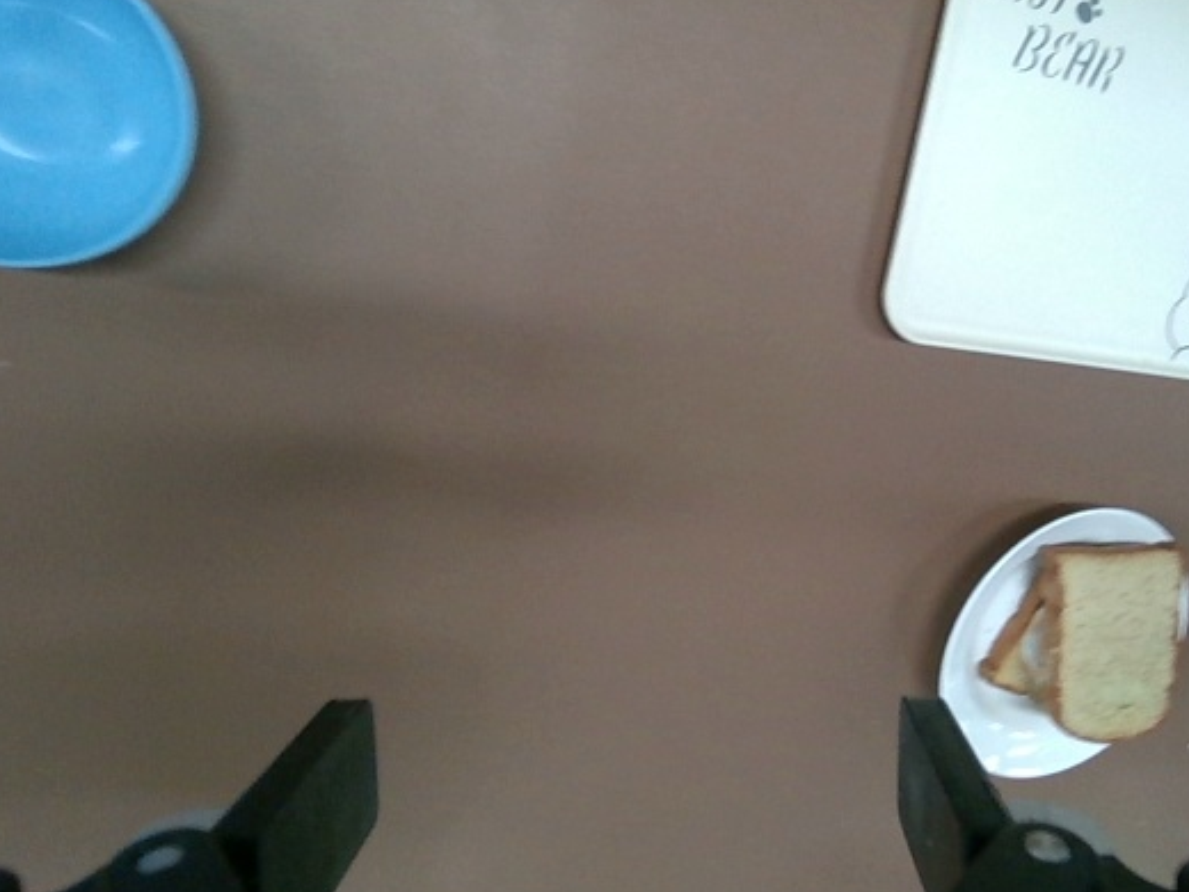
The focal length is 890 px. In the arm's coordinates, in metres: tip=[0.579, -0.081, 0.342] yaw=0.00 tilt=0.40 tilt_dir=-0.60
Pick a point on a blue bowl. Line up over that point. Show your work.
Blue bowl: at (76, 94)
Going straight down, the gripper lands at: (461, 315)
Error right in the picture ≈ -0.155 m
Error up in the picture ≈ 0.117 m
Picture right, in the arm's axes = (cos(yaw), sin(yaw)) = (cos(0.00), sin(0.00)) = (1.000, 0.000)
Picture up, in the arm's axes = (-sin(yaw), cos(yaw)) = (0.000, 1.000)
Move = error right × picture right + error up × picture up = -0.155 × (1.000, 0.000) + 0.117 × (0.000, 1.000) = (-0.155, 0.117) m
Target = tip + move = (0.579, -0.081) + (-0.155, 0.117) = (0.424, 0.036) m
Distance to move = √((-0.155)² + 0.117²) = 0.194 m
Lined up before the move (within 0.02 m)? 0.194 ≥ 0.02, so no
